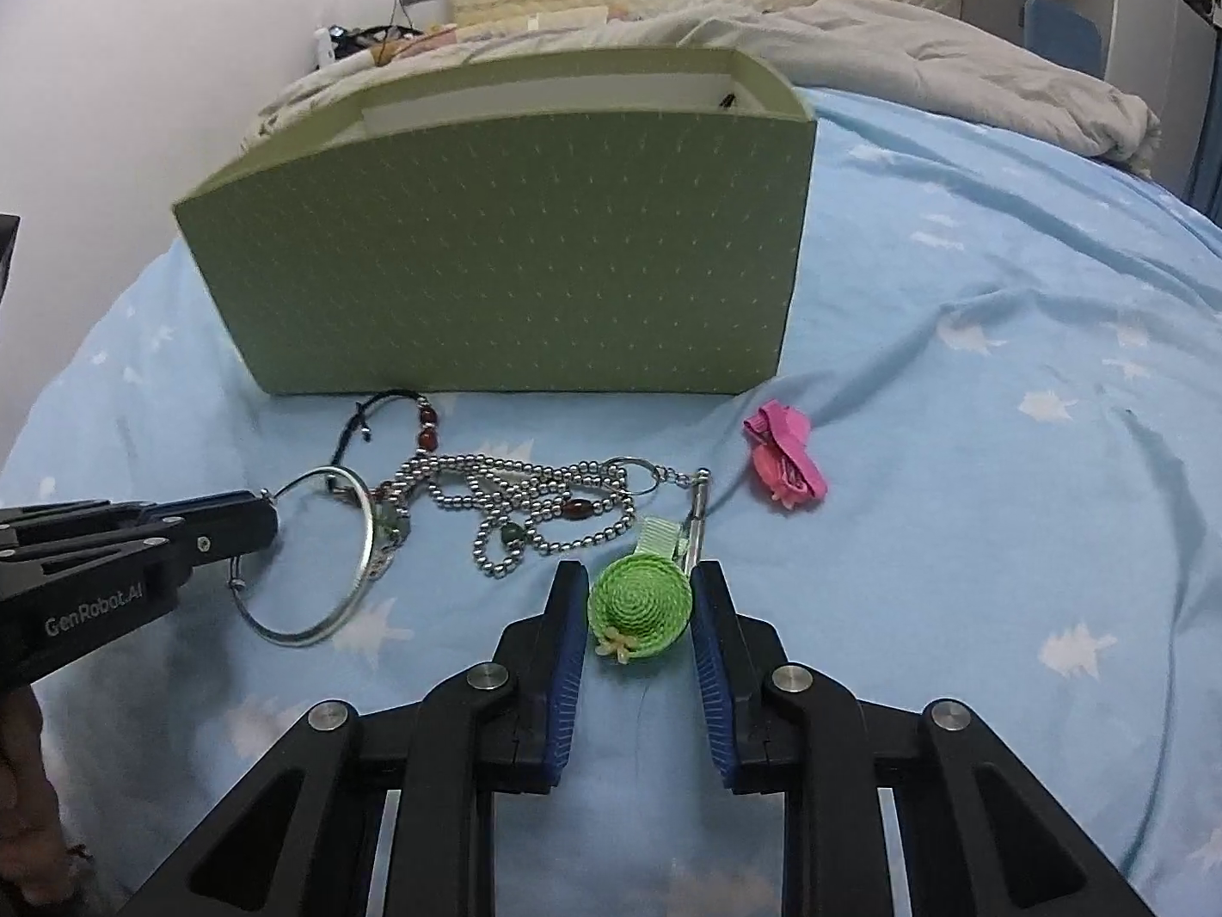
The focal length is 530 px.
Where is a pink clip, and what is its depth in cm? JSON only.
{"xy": [776, 427], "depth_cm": 16.8}
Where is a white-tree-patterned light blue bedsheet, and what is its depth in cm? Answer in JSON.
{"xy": [1064, 400], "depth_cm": 18.8}
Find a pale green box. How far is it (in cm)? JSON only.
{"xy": [548, 222], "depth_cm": 15.4}
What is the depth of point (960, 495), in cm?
16.1
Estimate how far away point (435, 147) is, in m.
0.14
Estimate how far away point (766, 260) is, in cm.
15.7
